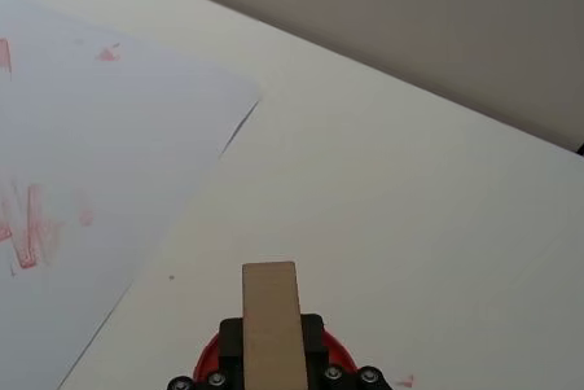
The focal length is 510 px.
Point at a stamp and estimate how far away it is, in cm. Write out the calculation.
Location: (272, 337)
Edge pixels: (244, 347), (304, 343)
Apparent size = √((304 − 244)² + (347 − 343)²) = 60 px
True size ≈ 1.7 cm
Depth = focal length × true size / apparent size = 510 × 1.7 / 60 = 14.4 cm
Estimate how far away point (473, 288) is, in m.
0.249
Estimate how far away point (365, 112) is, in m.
0.320
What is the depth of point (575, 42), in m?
0.323
